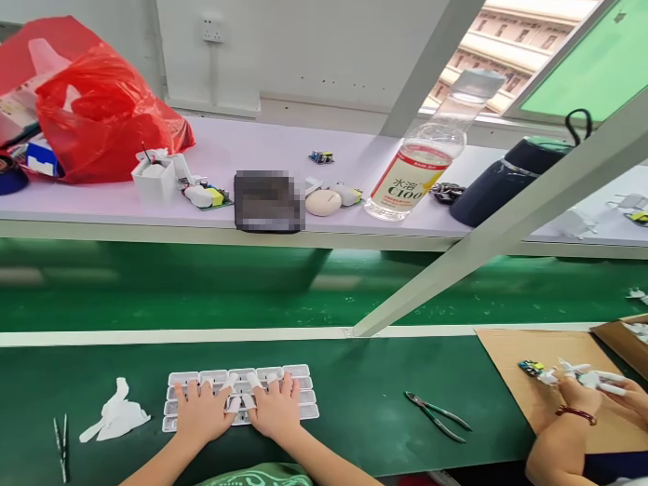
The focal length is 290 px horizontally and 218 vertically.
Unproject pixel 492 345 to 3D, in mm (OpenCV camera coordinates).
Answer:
(460, 381, 852)

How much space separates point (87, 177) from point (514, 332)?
3.699 ft

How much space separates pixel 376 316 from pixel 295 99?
1.895m

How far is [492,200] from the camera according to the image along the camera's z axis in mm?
462

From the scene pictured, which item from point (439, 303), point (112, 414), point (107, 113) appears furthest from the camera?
point (439, 303)

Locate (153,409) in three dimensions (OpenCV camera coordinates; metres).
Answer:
(-0.334, 0.434, 0.466)

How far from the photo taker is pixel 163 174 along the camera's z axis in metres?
0.320

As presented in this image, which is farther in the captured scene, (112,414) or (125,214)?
(112,414)

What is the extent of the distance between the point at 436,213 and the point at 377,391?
53.2 centimetres

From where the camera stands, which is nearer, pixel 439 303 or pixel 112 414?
pixel 112 414

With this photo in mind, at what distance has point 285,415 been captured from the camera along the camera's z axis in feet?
1.501

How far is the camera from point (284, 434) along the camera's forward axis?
0.417 metres

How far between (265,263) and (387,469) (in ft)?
2.396

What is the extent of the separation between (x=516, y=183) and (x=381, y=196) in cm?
17.5

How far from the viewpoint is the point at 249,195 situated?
0.403 m

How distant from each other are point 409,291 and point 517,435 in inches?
20.81

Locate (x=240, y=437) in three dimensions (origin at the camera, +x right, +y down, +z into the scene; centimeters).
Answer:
(-15.6, 49.1, 46.6)

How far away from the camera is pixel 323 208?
0.396 meters

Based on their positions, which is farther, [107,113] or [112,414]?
[112,414]

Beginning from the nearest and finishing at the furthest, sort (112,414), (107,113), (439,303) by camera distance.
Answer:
(107,113) < (112,414) < (439,303)

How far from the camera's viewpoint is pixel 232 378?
20.06 inches

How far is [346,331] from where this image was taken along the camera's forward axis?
2.411ft

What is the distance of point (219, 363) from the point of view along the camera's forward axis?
0.570 meters
